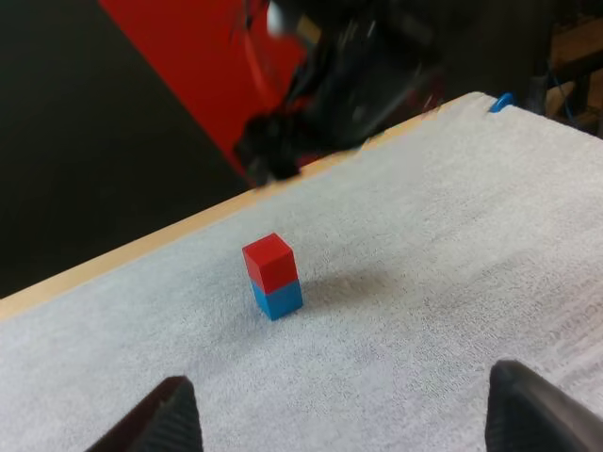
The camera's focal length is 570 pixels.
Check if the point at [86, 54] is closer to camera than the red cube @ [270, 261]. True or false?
false
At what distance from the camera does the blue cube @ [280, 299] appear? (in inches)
around 23.7 inches
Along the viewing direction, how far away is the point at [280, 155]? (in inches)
around 16.2 inches
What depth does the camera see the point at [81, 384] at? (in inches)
around 22.9 inches
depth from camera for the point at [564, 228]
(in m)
around 0.663 meters
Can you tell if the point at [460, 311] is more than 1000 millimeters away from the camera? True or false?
false
